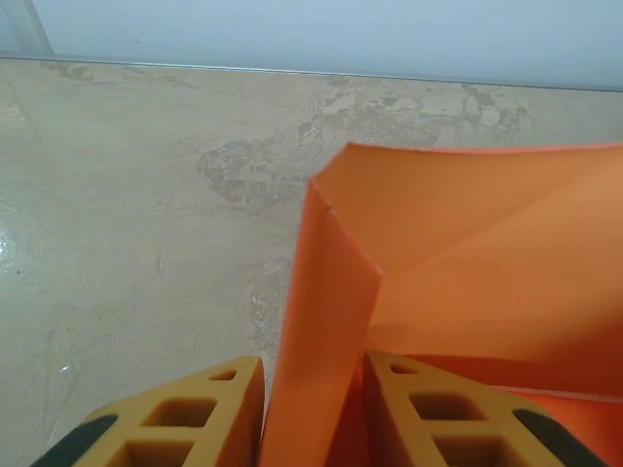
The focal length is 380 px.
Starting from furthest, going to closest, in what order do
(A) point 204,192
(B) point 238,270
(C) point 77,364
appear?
1. (A) point 204,192
2. (B) point 238,270
3. (C) point 77,364

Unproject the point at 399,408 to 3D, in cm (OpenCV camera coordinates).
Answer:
(1.6, 3.1, 6.5)

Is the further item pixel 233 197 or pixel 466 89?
pixel 466 89

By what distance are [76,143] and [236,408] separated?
0.334 m

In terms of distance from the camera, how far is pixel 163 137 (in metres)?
0.342

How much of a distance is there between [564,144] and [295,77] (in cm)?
31.3

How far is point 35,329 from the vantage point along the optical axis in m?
0.230

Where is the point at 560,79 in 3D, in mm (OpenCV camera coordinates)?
(389, -234, 578)

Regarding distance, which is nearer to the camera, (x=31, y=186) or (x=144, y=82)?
(x=31, y=186)

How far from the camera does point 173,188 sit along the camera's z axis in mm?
309

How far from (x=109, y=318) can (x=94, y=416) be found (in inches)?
7.82

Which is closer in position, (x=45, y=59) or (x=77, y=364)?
(x=77, y=364)

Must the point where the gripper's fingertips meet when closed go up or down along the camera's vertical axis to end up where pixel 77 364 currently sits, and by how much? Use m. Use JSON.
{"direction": "down", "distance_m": 0.045}

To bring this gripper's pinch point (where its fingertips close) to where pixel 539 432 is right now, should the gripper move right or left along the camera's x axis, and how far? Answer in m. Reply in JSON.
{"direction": "right", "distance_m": 0.035}

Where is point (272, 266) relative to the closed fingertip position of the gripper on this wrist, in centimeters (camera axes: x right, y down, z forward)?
(-2.7, -0.8, 18.6)

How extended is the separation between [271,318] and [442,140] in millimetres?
266

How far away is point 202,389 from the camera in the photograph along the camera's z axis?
0.073m

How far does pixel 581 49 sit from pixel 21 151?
2.292 feet

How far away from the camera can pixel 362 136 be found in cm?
38.1

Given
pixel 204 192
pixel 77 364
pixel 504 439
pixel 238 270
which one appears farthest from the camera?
pixel 204 192

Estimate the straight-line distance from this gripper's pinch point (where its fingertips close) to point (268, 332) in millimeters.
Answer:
162

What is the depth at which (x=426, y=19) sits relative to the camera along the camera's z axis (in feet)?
1.546

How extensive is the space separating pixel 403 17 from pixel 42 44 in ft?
1.421

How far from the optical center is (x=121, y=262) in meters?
0.264

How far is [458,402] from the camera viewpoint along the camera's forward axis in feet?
0.231

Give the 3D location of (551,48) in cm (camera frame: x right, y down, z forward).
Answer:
(34.5, -25.9, 53.1)

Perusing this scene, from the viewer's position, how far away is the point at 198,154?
33.5 centimetres
